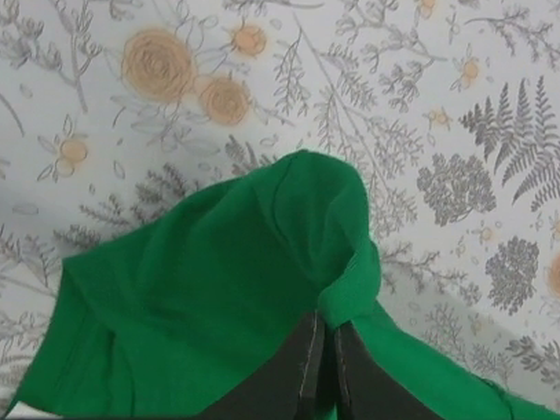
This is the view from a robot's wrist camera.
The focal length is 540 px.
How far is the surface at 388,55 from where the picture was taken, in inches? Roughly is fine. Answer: 14 in
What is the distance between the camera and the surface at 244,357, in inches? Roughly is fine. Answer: 12 in
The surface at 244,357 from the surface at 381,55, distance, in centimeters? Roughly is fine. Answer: 21 cm
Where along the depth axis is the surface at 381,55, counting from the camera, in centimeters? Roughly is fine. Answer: 36 cm
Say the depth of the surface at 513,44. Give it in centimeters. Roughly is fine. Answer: 40 cm
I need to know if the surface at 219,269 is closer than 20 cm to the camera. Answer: no
